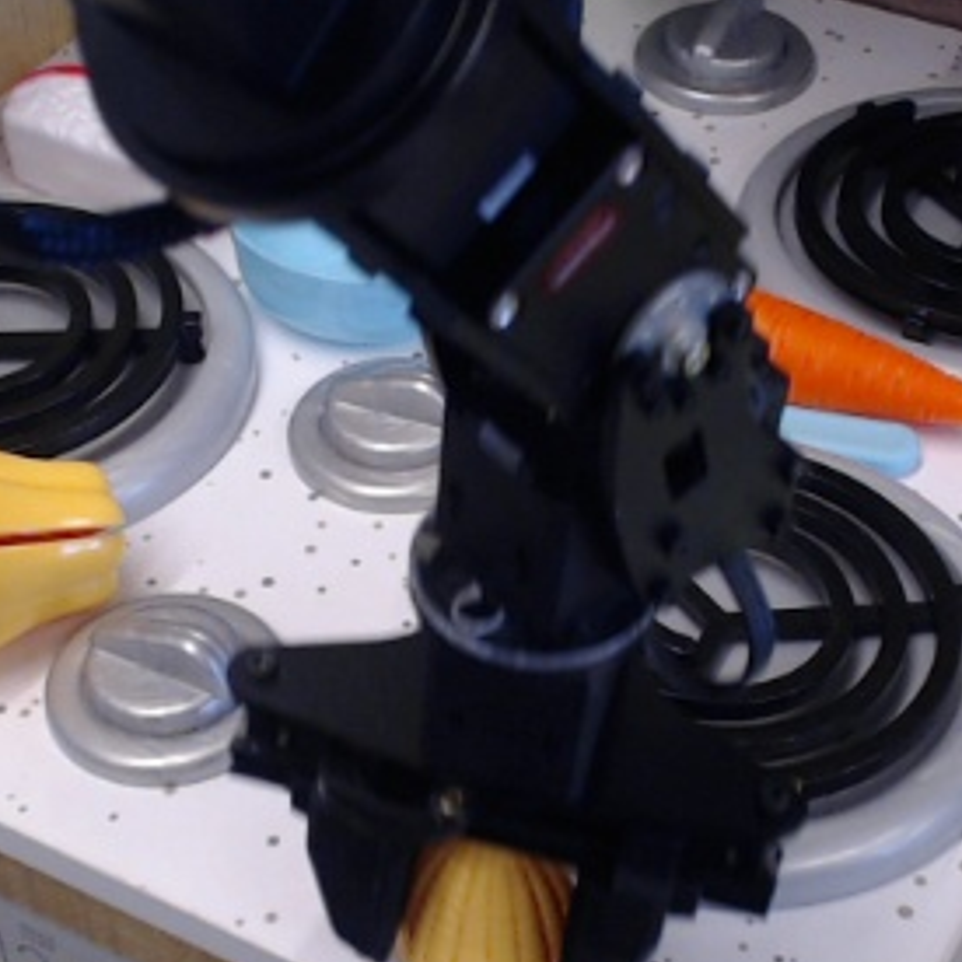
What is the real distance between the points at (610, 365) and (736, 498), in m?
0.047
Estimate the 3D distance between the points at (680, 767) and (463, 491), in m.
0.075
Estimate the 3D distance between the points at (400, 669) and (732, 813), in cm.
6.3
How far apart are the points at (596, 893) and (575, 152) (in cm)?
16.2
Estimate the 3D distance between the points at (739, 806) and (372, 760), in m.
0.065
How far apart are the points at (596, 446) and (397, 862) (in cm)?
13.6
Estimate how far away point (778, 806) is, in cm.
36.2
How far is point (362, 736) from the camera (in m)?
0.363
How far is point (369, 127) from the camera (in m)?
0.205
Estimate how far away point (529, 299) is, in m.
0.253
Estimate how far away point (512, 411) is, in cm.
30.6
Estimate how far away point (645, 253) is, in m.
0.263
